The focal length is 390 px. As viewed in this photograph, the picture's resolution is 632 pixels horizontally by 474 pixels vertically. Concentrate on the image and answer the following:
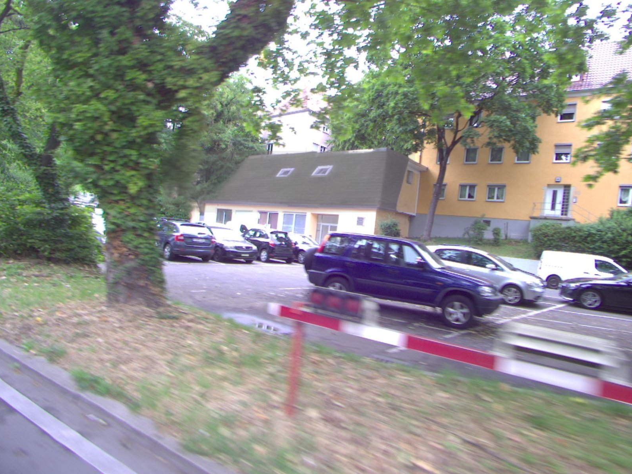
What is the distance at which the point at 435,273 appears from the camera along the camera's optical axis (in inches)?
306

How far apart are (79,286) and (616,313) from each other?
1460 centimetres

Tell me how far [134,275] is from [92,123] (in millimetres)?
1714

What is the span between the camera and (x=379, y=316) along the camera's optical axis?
26.7ft

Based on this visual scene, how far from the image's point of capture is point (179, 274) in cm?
1163

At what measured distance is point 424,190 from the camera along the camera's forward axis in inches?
1235

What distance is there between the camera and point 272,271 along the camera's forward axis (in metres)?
15.0

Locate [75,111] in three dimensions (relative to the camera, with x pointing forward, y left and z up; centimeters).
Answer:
(431, 252, 126)

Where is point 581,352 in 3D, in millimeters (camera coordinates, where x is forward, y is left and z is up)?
(6538, -4687, -1966)

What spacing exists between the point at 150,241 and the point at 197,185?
141ft

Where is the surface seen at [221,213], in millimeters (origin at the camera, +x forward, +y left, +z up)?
(43111, 10152, 2482)

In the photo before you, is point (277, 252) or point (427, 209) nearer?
point (277, 252)

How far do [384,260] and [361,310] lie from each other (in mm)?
1230

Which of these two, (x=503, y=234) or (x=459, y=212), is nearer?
(x=503, y=234)

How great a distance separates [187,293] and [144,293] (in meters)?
4.04

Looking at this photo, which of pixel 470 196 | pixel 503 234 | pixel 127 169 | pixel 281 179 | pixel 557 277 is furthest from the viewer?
pixel 281 179

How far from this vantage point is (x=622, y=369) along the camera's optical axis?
18.8 ft

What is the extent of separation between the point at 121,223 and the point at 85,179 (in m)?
0.58

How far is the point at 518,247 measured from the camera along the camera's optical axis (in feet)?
79.9

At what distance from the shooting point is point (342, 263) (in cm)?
866

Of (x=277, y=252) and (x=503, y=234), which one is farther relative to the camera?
(x=503, y=234)

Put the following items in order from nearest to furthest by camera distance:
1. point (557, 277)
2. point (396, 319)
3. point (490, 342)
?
point (490, 342) → point (396, 319) → point (557, 277)

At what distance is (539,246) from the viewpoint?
838 inches
